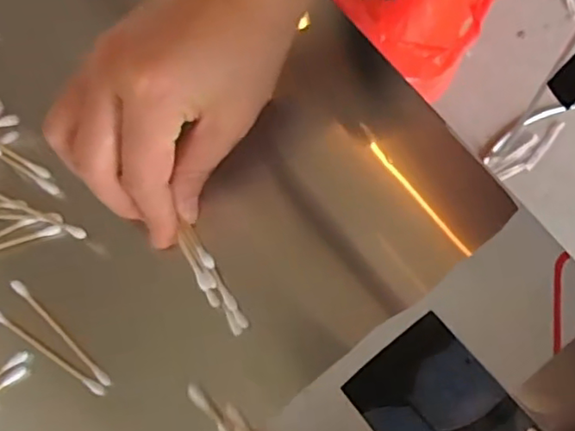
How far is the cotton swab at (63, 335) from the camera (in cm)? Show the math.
Endpoints: (13, 281), (110, 386)
True size: about 7.1 cm
Size in the image = sqrt((110 - 13)^2 + (386 - 281)^2) = 143 px
Focal length: about 600 px
Depth = focal length * true size / size in the image = 600 * 7.1 / 143 = 29.8 cm
